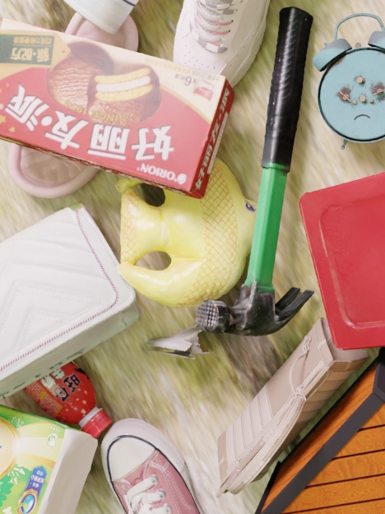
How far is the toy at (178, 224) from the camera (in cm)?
75.9
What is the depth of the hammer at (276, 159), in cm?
73.3
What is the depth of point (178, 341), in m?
0.772
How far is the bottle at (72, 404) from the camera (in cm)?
83.3
